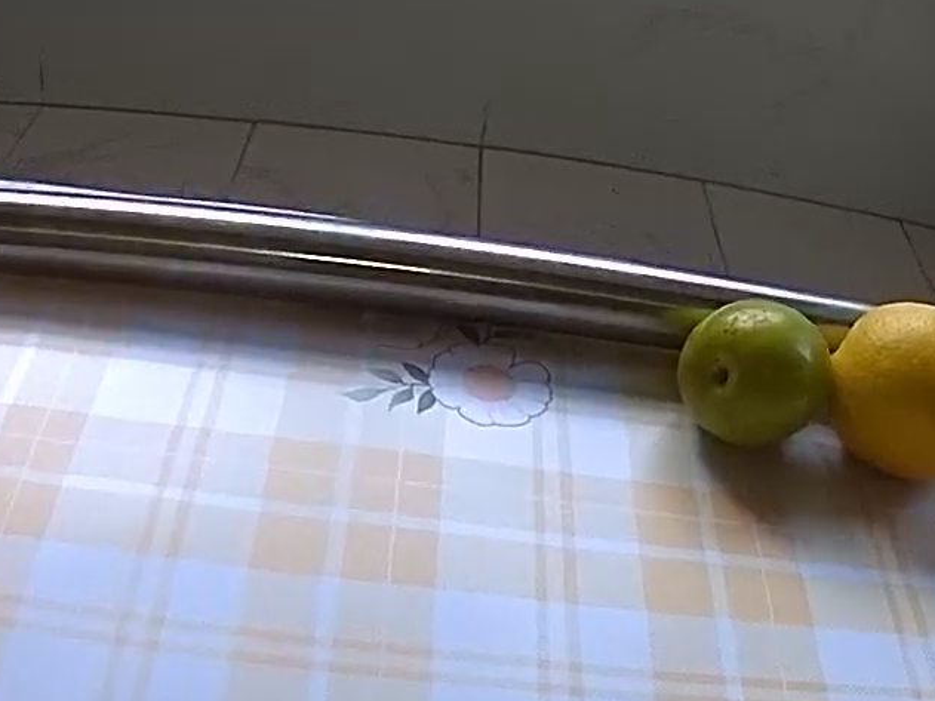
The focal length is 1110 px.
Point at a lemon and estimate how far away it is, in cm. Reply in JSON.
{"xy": [922, 374], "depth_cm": 32.5}
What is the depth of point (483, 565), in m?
0.298
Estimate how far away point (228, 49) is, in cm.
128.4
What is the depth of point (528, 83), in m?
1.345
